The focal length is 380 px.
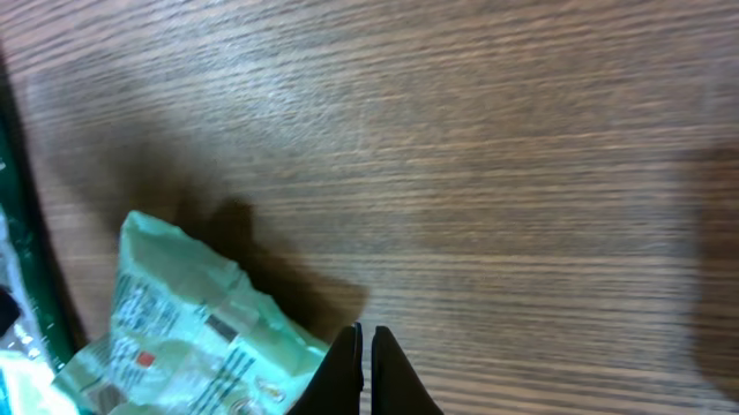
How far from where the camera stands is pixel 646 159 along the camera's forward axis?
0.09m

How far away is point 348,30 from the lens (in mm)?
104

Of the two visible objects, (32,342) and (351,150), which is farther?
(32,342)

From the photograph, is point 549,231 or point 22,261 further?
point 22,261

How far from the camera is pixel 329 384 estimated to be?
64 mm

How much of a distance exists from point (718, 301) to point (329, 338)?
0.378 ft

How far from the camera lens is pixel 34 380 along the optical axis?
20.3cm

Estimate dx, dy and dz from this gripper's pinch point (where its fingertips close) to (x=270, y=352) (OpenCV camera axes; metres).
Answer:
(-0.029, 0.010, 0.021)

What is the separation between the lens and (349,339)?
84mm

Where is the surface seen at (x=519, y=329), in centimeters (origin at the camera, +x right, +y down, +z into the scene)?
(4.7, 3.7, 11.4)

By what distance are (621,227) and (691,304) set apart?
0.03 m

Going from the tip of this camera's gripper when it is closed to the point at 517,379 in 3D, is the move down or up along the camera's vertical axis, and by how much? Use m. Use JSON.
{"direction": "down", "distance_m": 0.021}

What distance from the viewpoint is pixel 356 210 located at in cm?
12.0

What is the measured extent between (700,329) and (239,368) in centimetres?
12.9

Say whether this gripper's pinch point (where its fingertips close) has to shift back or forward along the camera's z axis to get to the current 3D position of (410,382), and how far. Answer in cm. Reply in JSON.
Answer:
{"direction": "back", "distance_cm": 3.0}

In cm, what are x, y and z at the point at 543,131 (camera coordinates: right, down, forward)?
(4.5, -1.9, 9.6)

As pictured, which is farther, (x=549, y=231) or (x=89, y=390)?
(x=89, y=390)

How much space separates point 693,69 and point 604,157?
0.03 meters

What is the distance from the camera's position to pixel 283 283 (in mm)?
139

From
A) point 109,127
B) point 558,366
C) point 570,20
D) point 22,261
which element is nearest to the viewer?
point 570,20

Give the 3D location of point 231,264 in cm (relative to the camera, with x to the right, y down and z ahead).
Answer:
(-4.5, 2.0, 12.7)

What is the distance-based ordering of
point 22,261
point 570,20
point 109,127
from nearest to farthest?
point 570,20
point 109,127
point 22,261

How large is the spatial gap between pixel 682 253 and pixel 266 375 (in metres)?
0.12

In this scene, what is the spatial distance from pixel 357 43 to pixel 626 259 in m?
0.09

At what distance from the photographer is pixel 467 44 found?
0.314ft

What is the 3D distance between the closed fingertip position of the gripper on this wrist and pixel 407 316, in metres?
0.03

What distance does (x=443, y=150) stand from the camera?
10.5 cm
